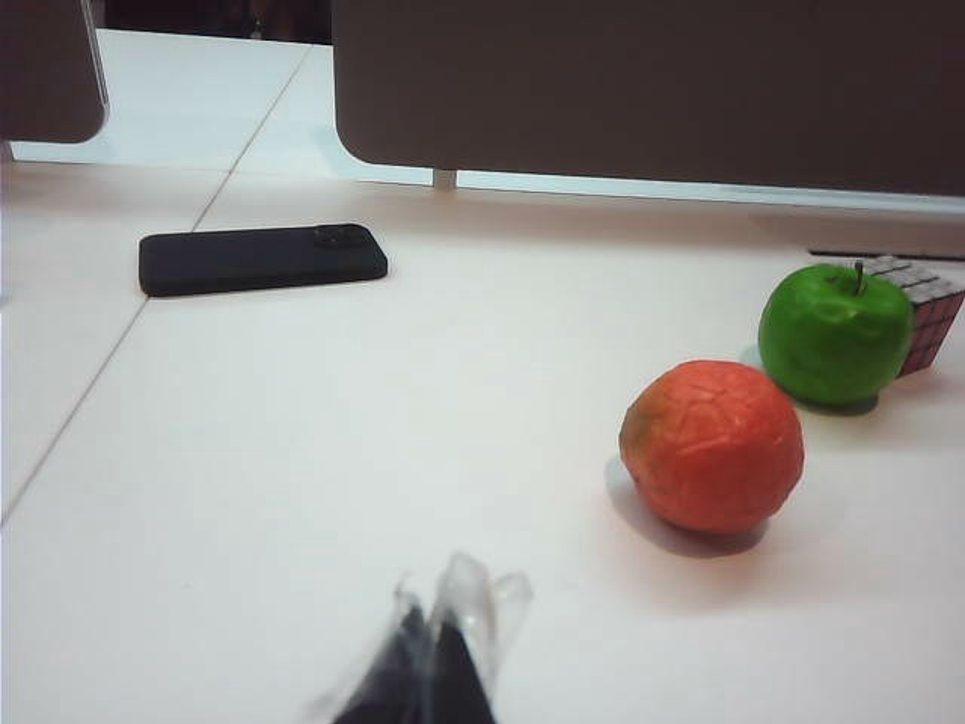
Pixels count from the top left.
With 53 cm more along my pointing direction, would I still be short of the green apple? Reply YES or NO.
NO

Ignoring left-right and up-down, how far ahead of the fingers along the approach axis is the black phone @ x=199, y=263? Measure in cm. Just the number.
37.3

how far ahead of the gripper tips is the orange-red fruit along its axis
Measure in cm. Just the number.
15.6

gripper to the green apple: go left or go right?
right

